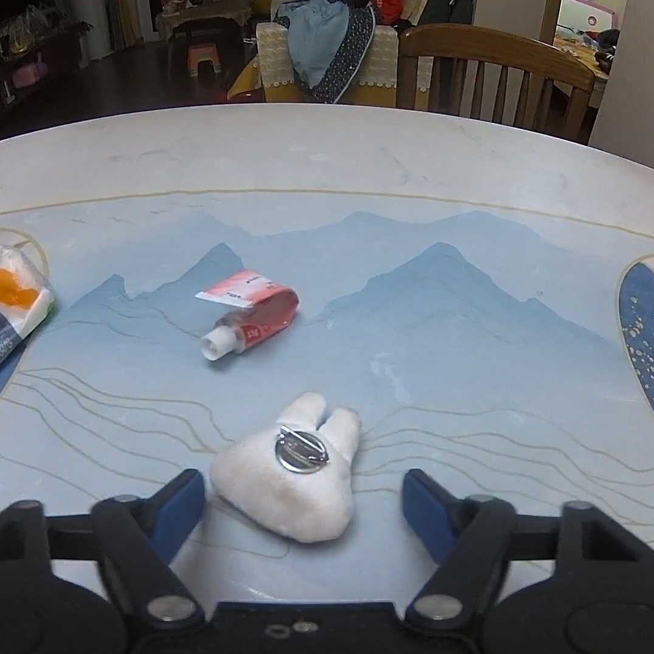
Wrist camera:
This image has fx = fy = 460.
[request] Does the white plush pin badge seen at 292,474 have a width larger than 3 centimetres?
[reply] yep
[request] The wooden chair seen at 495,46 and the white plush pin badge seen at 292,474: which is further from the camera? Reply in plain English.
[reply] The more distant is the wooden chair.
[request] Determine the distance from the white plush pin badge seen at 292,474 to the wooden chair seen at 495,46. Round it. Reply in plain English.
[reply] Estimated: 97 centimetres.
